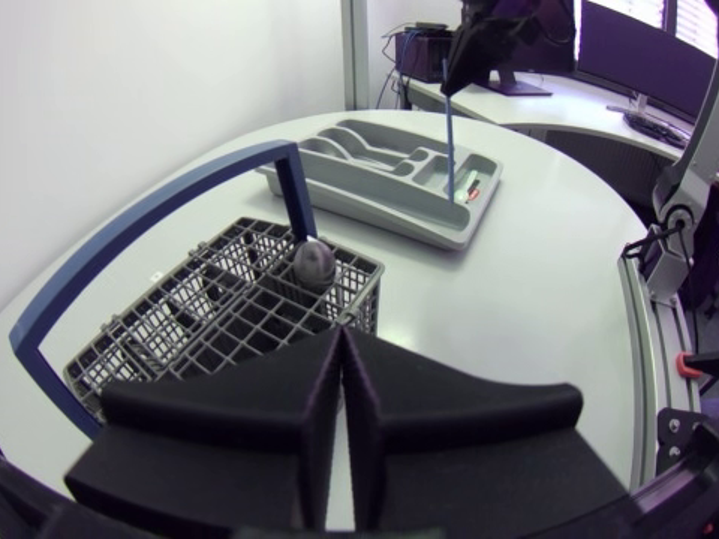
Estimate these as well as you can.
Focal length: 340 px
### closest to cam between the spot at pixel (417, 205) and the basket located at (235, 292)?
The basket located at (235, 292)

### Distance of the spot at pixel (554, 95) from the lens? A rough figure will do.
49 inches

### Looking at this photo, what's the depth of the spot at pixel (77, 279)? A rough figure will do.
4 inches

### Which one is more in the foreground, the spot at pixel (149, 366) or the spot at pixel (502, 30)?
The spot at pixel (149, 366)

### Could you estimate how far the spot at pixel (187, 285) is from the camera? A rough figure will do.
10 inches

